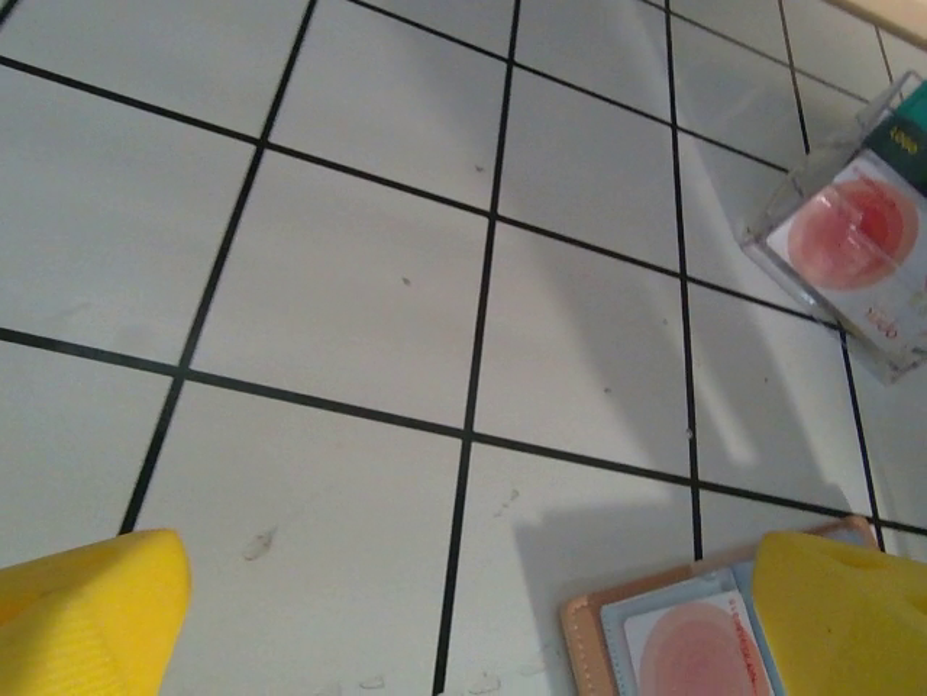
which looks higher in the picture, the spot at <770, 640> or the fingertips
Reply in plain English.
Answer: The fingertips are higher in the picture.
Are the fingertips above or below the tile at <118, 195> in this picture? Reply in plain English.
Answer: The fingertips appear below the tile at <118, 195> in the picture.
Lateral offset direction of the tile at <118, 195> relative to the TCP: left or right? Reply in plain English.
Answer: Going by the photo, left.
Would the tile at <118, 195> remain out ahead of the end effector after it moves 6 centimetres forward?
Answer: Yep.
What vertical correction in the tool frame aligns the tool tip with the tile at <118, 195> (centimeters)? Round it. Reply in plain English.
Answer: Just 3 centimetres up.
